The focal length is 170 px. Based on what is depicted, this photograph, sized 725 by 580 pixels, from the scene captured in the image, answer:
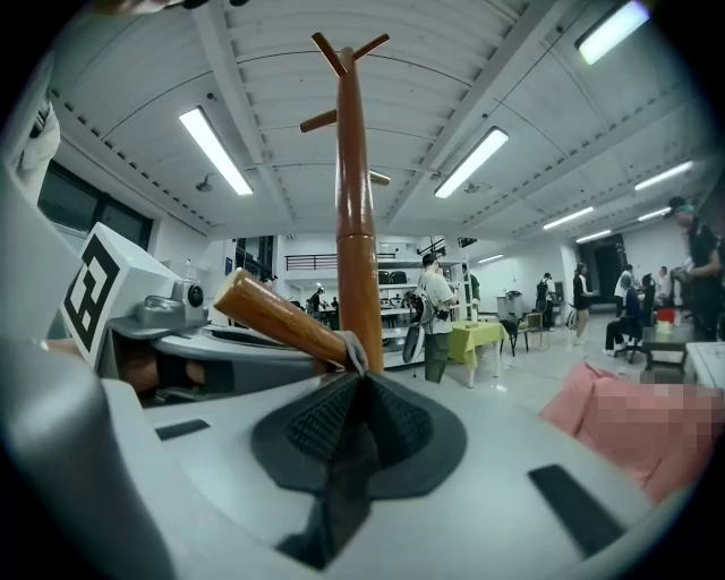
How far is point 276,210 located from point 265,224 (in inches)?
19.62

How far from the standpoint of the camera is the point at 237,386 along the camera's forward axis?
0.067 metres

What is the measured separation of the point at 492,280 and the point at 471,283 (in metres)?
1.997

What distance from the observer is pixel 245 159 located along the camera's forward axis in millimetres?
1399

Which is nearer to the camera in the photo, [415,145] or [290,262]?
[415,145]

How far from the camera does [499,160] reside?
1.516 m

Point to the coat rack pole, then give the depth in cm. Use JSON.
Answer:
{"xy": [358, 227], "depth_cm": 11.8}

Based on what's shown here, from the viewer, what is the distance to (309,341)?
0.072 m

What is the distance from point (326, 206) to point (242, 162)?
58.25 inches

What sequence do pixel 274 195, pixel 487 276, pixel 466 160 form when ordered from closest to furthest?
pixel 466 160
pixel 274 195
pixel 487 276

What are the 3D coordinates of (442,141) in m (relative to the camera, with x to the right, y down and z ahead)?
(0.799, -1.490, 1.319)

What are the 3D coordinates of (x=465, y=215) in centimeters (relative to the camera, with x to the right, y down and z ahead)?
(210.7, -150.5, 308.5)

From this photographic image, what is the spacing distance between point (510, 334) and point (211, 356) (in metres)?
3.672

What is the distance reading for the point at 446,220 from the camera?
3.304 m

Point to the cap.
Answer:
(356, 348)

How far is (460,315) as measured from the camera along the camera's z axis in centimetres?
307.5

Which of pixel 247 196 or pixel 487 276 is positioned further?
pixel 487 276

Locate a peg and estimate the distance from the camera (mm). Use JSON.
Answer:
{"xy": [279, 315], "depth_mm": 61}

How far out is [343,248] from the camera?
12.2cm

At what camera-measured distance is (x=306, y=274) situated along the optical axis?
4.490m
